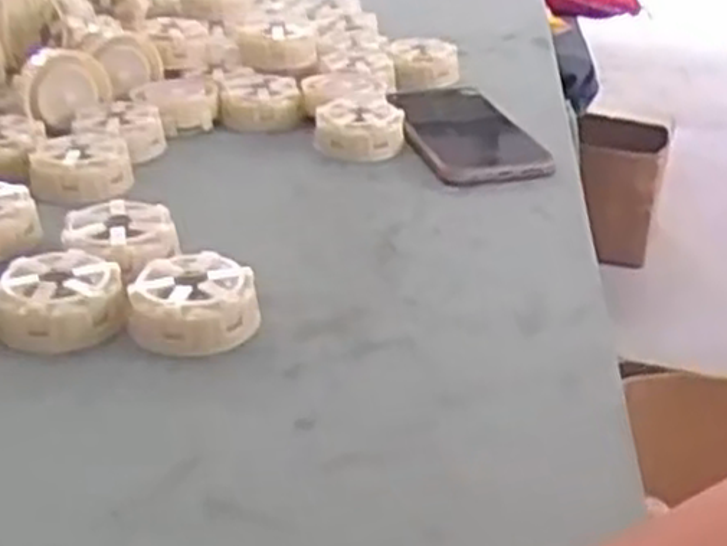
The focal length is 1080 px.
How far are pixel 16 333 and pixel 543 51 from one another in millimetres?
582

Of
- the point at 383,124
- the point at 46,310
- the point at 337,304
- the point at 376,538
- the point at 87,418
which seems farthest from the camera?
the point at 383,124

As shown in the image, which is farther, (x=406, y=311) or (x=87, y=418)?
(x=406, y=311)

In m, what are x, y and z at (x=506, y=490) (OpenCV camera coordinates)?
(0.056, 0.085, 0.419)

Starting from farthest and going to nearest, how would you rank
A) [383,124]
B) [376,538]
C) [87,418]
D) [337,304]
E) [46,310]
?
[383,124] > [337,304] > [46,310] > [87,418] > [376,538]

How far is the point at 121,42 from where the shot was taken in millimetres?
751

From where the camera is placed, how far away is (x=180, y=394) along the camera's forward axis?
480 mm

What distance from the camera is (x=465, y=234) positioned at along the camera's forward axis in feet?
2.076

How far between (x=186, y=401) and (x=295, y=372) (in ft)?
0.172

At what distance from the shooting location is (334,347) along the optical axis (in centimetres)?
52.4

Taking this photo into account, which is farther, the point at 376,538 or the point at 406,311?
the point at 406,311

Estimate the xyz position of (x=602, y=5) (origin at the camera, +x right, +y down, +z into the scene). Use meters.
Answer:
(0.356, -0.399, 1.617)

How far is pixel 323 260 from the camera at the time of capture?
0.595m

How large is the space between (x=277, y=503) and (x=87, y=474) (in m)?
0.074

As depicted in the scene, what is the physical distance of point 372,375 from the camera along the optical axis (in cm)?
50.5

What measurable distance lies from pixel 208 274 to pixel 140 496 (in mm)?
140

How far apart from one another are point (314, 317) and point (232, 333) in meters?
0.048

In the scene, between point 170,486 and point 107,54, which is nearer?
point 170,486

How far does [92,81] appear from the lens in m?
0.718

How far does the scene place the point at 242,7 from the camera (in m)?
0.949

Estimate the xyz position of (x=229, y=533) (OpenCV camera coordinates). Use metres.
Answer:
(-0.050, 0.097, 0.403)

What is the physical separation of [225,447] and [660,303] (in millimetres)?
1635

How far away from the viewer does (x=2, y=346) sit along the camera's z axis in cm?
51.0
